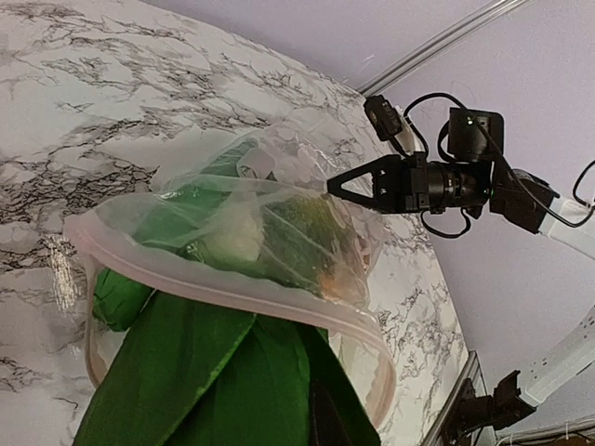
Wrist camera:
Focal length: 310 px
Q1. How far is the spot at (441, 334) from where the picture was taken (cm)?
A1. Roughly 54.5cm.

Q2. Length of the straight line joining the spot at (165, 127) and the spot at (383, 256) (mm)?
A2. Roughly 366mm.

